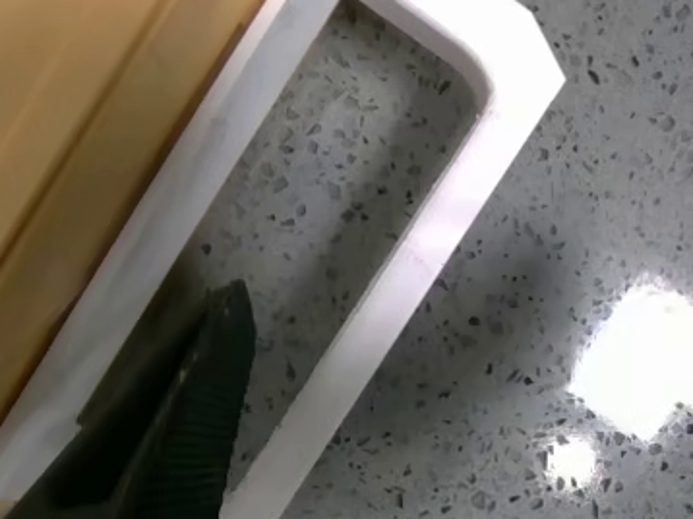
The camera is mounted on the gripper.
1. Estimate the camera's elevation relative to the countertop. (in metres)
0.175 m.
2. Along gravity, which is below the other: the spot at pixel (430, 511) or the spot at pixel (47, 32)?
The spot at pixel (430, 511).
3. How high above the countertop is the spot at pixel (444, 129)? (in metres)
0.000 m.
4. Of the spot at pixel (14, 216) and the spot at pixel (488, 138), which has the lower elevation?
The spot at pixel (488, 138).
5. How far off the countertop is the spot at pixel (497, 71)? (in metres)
0.042 m.
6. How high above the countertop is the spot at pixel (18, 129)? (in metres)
0.076 m.
